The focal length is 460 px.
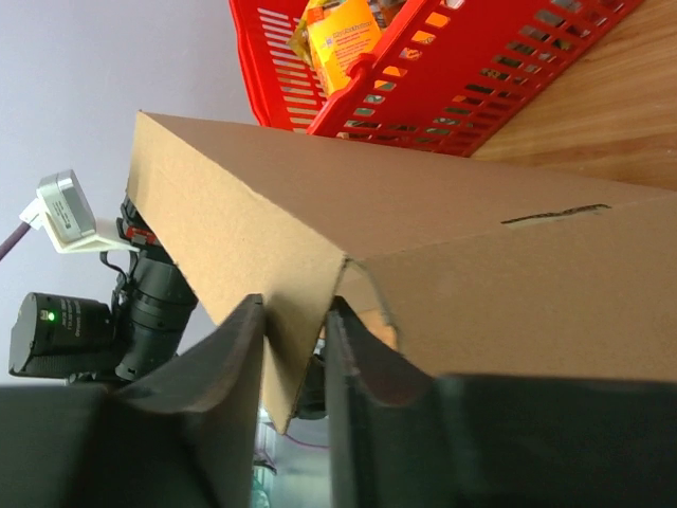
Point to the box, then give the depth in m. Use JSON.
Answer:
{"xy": [483, 255], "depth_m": 0.147}

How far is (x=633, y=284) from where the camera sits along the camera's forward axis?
204 millimetres

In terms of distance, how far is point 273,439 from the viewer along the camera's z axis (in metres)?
0.90

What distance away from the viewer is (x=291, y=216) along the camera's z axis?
0.14 metres

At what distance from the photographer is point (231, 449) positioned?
3.15 inches

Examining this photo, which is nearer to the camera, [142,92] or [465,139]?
[465,139]

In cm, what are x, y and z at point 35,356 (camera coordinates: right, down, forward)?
(-20.6, 7.0, 28.8)

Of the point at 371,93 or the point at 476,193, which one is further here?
the point at 371,93

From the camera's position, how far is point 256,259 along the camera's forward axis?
0.15m

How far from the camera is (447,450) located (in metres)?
0.04

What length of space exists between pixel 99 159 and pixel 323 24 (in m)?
0.48

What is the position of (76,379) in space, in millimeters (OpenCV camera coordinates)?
(-204, 98, 334)

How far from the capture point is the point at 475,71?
40.5cm

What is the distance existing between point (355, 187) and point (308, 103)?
15.07 inches

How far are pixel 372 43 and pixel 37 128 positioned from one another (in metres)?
0.56

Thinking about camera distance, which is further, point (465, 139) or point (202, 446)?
point (465, 139)

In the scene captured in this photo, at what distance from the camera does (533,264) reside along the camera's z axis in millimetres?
163

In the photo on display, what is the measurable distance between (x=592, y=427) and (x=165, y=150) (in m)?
0.25
